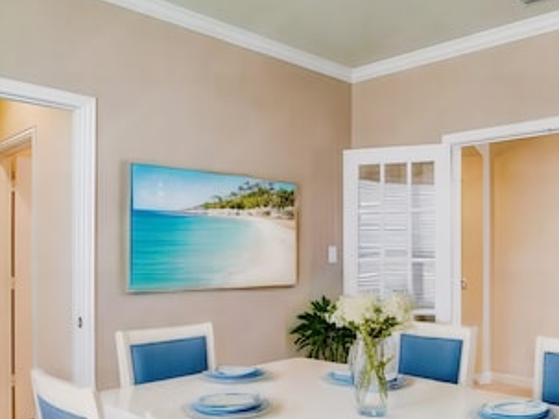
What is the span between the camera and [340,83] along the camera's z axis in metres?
4.56

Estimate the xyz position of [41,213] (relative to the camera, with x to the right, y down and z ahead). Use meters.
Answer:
(-1.53, 0.05, 4.09)

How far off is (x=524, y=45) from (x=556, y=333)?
3.12 meters

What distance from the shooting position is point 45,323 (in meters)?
4.01

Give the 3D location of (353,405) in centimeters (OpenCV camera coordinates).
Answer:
(25, 65, 187)

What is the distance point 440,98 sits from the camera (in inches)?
158

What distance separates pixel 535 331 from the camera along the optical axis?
546cm

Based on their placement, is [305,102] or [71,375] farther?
[305,102]

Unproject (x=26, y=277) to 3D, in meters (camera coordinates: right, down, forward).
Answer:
(-1.79, 0.51, 4.44)

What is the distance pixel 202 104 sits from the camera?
148 inches

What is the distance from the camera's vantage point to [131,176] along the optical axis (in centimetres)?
341

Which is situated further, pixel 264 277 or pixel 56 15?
pixel 264 277

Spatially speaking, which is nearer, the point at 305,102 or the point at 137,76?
the point at 137,76

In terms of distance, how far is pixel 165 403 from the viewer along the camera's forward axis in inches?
77.2

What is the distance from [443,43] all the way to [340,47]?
71 centimetres

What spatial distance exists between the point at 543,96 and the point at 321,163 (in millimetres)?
1630

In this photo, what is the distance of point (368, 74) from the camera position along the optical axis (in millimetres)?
4506

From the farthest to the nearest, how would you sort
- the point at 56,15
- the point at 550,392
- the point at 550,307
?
the point at 550,307 > the point at 56,15 > the point at 550,392

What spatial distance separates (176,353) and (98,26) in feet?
6.07

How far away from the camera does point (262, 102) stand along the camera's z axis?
4061 millimetres

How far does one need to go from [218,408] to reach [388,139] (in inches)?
117

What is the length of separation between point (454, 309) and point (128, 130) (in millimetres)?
2337

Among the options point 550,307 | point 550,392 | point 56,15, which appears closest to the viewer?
point 550,392
